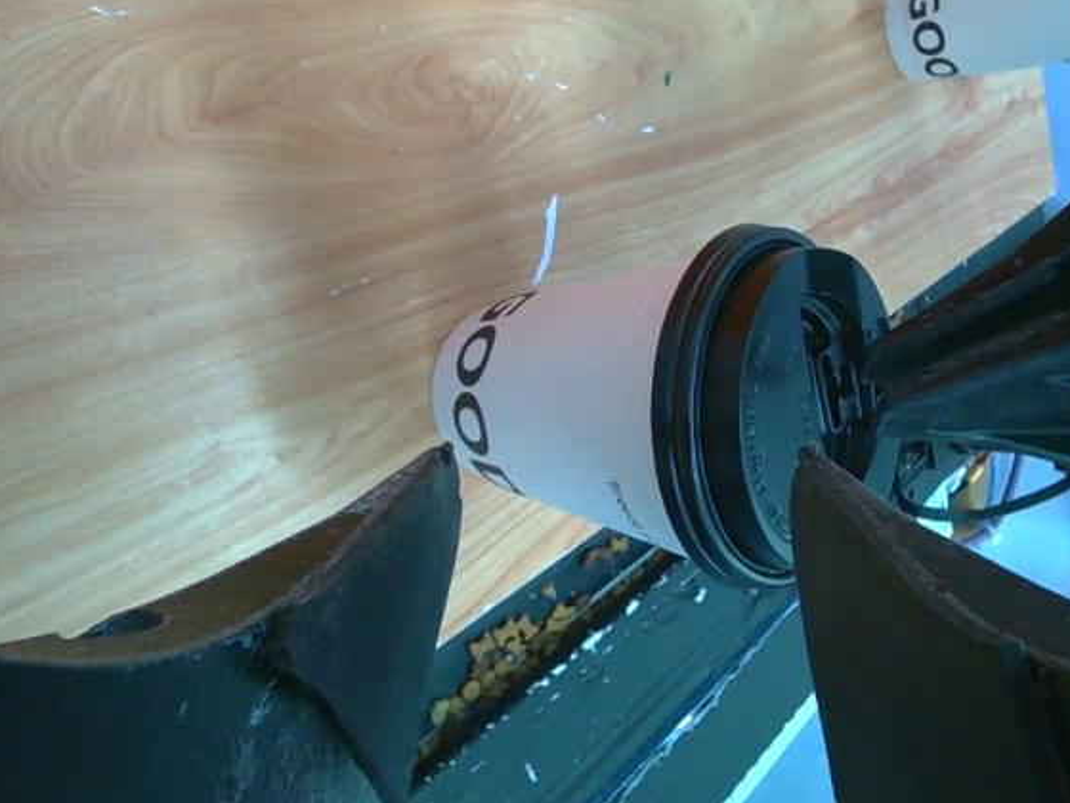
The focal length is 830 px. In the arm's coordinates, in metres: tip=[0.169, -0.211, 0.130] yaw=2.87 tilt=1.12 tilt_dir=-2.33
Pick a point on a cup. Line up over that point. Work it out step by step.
Cup: at (572, 410)
Going straight down, the gripper lands at: (321, 435)
Gap right in the image ≈ 0.028 m
Gap up in the image ≈ 0.009 m
Image right, in the arm's axes = (cos(yaw), sin(yaw)) = (cos(2.87), sin(2.87)) = (-0.963, 0.268)
Image up, in the arm's axes = (-sin(yaw), cos(yaw)) = (-0.268, -0.963)
Move = gap right × image right + gap up × image up = 0.028 × (-0.963, 0.268) + 0.009 × (-0.268, -0.963) = (-0.029, -0.001) m
Goal = tip + move = (0.169, -0.211) + (-0.029, -0.001) = (0.140, -0.212) m
Distance to move = √((-0.029)² + (-0.001)²) = 0.029 m
Already lined up (within 0.02 m)? 0.029 ≥ 0.02, so no
